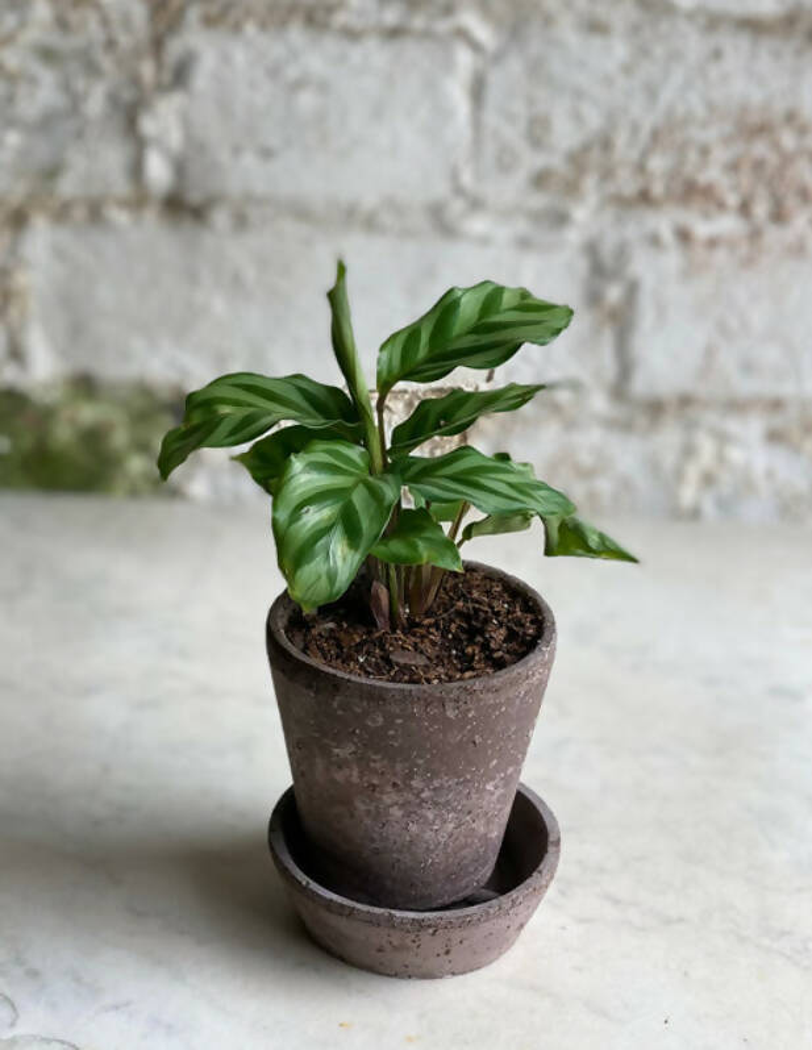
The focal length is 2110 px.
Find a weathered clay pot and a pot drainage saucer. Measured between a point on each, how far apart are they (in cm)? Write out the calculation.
Weathered clay pot: at (407, 769), depth ≈ 79.1 cm
Pot drainage saucer: at (434, 926), depth ≈ 80.9 cm
Gap across the image ≈ 6.3 cm
Depth gap = 80.9 - 79.1 = 1.8 cm
Total distance = sqrt(gap across the image^2 + depth gap^2) = sqrt(6.3^2 + 1.8^2) = 6.6 cm
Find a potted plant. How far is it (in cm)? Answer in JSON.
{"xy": [400, 594], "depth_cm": 82.3}
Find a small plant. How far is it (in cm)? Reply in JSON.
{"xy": [371, 471], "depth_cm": 79.0}
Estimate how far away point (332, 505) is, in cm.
75.0
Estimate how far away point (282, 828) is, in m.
0.857
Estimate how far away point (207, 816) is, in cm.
95.2
